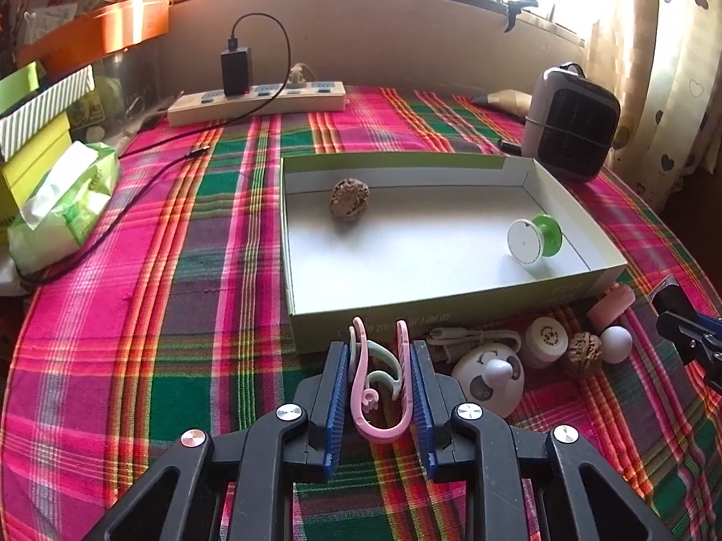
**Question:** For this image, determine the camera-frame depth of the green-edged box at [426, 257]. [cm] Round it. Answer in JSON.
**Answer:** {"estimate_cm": 22}

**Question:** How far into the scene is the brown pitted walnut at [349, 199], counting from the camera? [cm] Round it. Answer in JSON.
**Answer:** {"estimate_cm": 21}

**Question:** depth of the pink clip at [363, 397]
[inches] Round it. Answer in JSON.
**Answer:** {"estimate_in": 4}

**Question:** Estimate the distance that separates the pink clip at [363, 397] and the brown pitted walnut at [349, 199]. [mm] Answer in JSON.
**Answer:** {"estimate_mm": 144}

